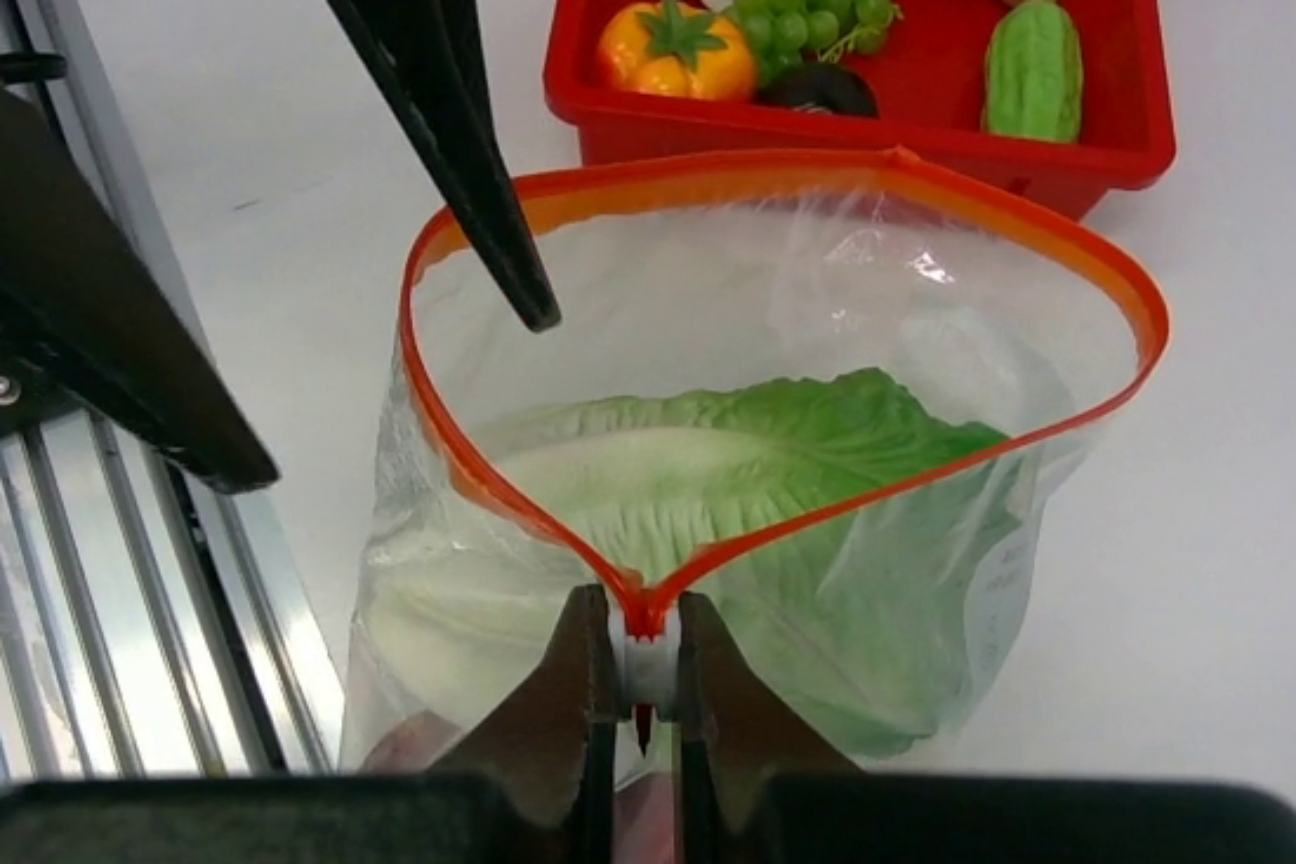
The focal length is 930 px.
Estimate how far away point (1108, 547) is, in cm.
43.5
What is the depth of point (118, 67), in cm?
50.3
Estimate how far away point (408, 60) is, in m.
0.109
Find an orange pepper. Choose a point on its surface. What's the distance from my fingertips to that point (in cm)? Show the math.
Where the fingertips would meet: pixel (648, 608), depth ~ 14.9 cm
Orange pepper: pixel (668, 48), depth ~ 43.3 cm
Forward = object depth - fingertip depth = 43.3 - 14.9 = 28.4 cm
Right of the fingertips ~ 0.6 cm
Down from the fingertips ~ -22.7 cm
Straight-line distance = sqrt(forward**2 + right**2 + down**2) = sqrt(28.4**2 + 0.6**2 + (-22.7)**2) = 36.4 cm
